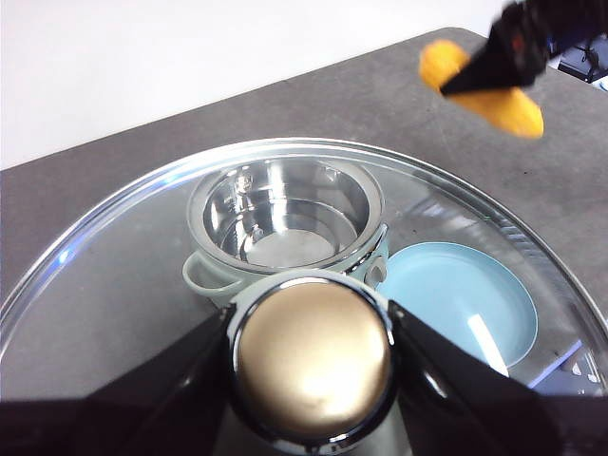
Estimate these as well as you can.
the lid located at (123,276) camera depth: 0.612 m.
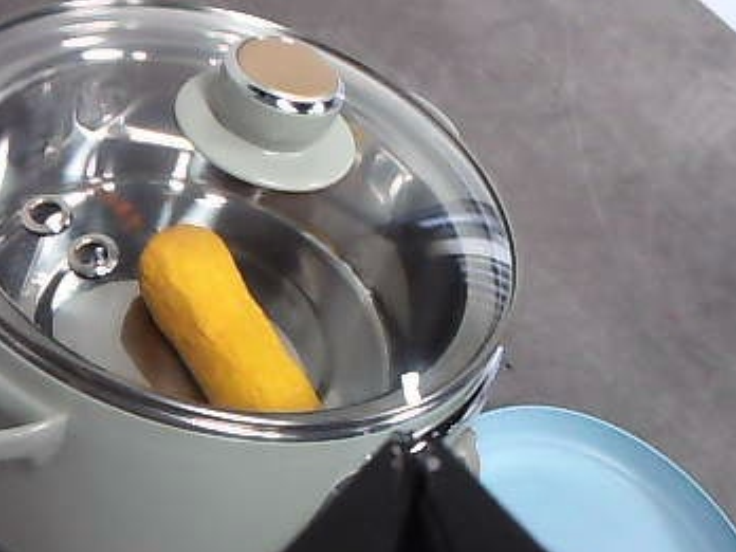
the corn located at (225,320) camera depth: 0.412 m.
